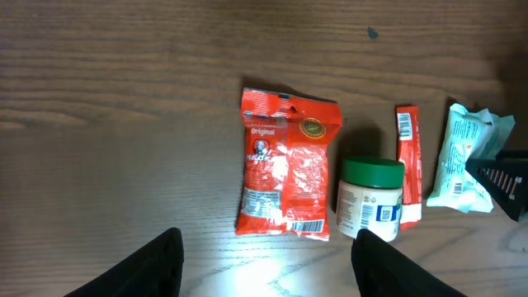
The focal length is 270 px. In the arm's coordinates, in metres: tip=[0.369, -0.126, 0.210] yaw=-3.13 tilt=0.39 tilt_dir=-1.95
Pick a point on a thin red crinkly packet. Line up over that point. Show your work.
Thin red crinkly packet: pixel (292, 124)
Going straight down, the gripper lands at: (235, 159)
Error right in the image ≈ 0.059 m
Error up in the image ≈ 0.041 m
Image right, in the arm's axes = (cos(yaw), sin(yaw)) = (cos(-3.13), sin(-3.13)) = (-1.000, -0.012)
Image up, in the arm's axes = (-sin(yaw), cos(yaw)) = (0.012, -1.000)
Move = error right × image right + error up × image up = 0.059 × (-1.000, -0.012) + 0.041 × (0.012, -1.000) = (-0.059, -0.042) m
New position = tip + move = (0.369, -0.126) + (-0.059, -0.042) = (0.310, -0.168) m
Length of the move = √((-0.059)² + (-0.042)²) = 0.072 m
Already lined up (within 0.02 m)? 0.072 ≥ 0.02, so no
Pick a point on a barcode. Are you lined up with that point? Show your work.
Barcode: pixel (404, 116)
Going straight down, the gripper lands at: (235, 159)
Error right in the image ≈ 0.206 m
Error up in the image ≈ 0.053 m
Image right, in the arm's axes = (cos(yaw), sin(yaw)) = (cos(-3.13), sin(-3.13)) = (-1.000, -0.012)
Image up, in the arm's axes = (-sin(yaw), cos(yaw)) = (0.012, -1.000)
Move = error right × image right + error up × image up = 0.206 × (-1.000, -0.012) + 0.053 × (0.012, -1.000) = (-0.205, -0.055) m
New position = tip + move = (0.369, -0.126) + (-0.205, -0.055) = (0.164, -0.181) m
Length of the move = √((-0.205)² + (-0.055)²) = 0.212 m
Lined up (within 0.02 m)? 0.212 ≥ 0.02, so no
